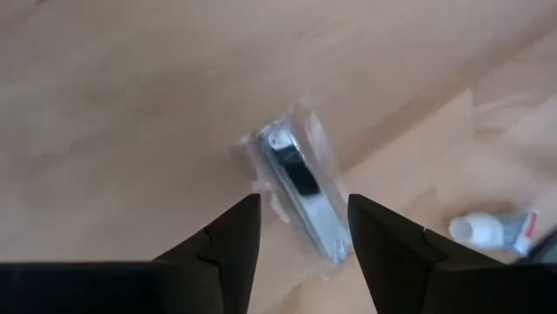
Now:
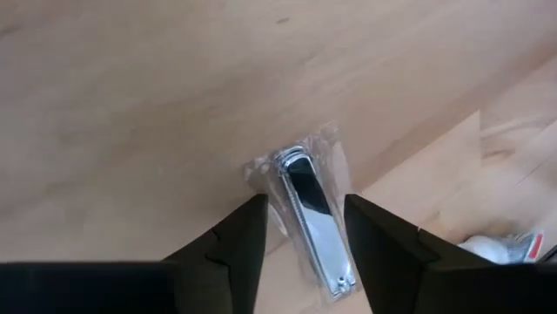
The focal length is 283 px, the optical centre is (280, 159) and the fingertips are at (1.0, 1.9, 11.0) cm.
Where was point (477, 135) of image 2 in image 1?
[470, 112]
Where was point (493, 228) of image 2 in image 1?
[490, 205]
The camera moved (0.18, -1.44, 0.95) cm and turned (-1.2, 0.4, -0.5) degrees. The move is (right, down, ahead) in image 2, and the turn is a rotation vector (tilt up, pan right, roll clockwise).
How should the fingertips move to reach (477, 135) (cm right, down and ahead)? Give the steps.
Same point in image 1: (470, 112)
Lens distortion: small
Corrected for the turn = (470, 112) rotated by (1.2, -0.4, 0.5) degrees = (468, 108)
Parallax in y = 108 - 135 = -27 px
Pixels from centre = 108 - 159 = -51 px
Depth = (focal length * move down - pixels from centre * move ahead) / parallax = (283 * (-1.44) - (-51) * 0.95) / (-27) = (-407.52 - (-48.45)) / (-27) = -359.07 / (-27) = 13.3 cm
Right of the camera = (x - centre x) * depth / focal length = (477 - 280) * 13.3 / 283 = 9.3 cm
Down from the camera = (y - centre y) * depth / focal length = (135 - 159) * 13.3 / 283 = -1.1 cm
From the fingertips = (right, down, depth) - fingertips = (9.3, -1.1, 13.3) - (1.0, 1.9, 11.0) = (8.3, -3.0, 2.3) cm
Between the fingers? no
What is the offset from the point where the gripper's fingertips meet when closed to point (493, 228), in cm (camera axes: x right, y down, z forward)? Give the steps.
Same point in image 1: (490, 205)
Lens distortion: small
Corrected for the turn = (490, 205) rotated by (1.2, -0.4, 0.5) degrees = (486, 201)
Parallax in y = 201 - 228 = -27 px
Pixels from centre = 201 - 159 = 42 px
Depth = (focal length * move down - pixels from centre * move ahead) / parallax = (283 * (-1.44) - 42 * 0.95) / (-27) = (-407.52 - 39.9) / (-27) = -447.42 / (-27) = 16.6 cm
Right of the camera ~ 12.7 cm
Down from the camera ~ 4.1 cm
From the fingertips = (right, down, depth) - fingertips = (12.7, 4.1, 16.6) - (1.0, 1.9, 11.0) = (11.7, 2.2, 5.6) cm
Between the fingers? no
